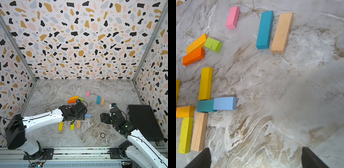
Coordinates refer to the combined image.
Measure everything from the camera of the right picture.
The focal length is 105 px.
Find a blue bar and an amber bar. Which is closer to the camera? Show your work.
Blue bar: pixel (264, 29), depth ≈ 25.9 cm
Amber bar: pixel (197, 43), depth ≈ 35.5 cm
Compare the depths: 25.9 < 35.5
Closer to the camera: blue bar
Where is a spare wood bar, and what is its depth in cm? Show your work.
Location: (281, 33)
Endpoints: (276, 53), (287, 12)
Apparent size = √((287 - 276)² + (53 - 12)²) = 42 px
True size ≈ 9.4 cm
Distance = focal length · true size / apparent size = 105 · 9.4 / 42 = 23.5 cm
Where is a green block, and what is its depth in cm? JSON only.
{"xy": [213, 44], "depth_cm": 32.0}
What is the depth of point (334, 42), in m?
0.204
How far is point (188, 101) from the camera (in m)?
0.334
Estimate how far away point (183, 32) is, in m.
0.436
